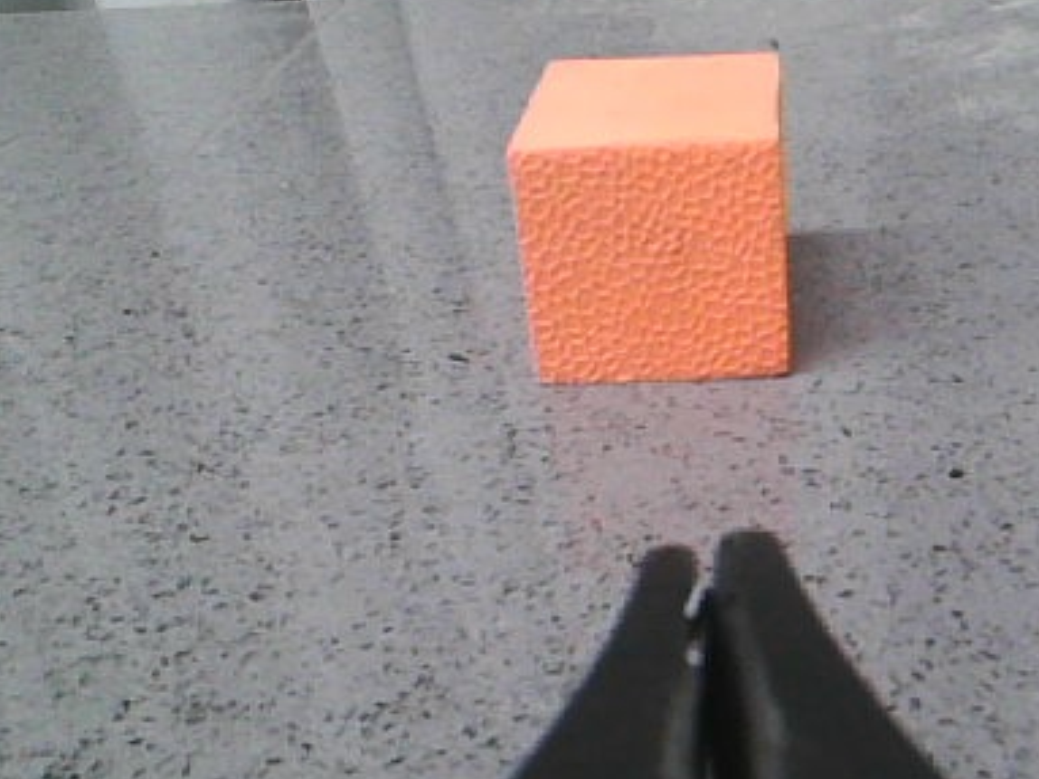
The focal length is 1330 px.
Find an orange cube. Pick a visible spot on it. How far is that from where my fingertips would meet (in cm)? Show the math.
Where the fingertips would meet: pixel (738, 642), depth ≈ 11.7 cm
Orange cube: pixel (644, 158), depth ≈ 29.0 cm
Ahead = object depth - fingertip depth = 29.0 - 11.7 = 17.3 cm
Right of the fingertips ≈ -1.6 cm
Down from the fingertips ≈ -5.7 cm
Straight-line distance = √(ahead² + right² + down²) = √(17.3² + (-1.6)² + (-5.7)²) = 18.3 cm
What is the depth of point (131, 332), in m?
0.353
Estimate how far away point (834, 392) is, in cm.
30.7
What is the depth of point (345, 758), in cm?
21.6
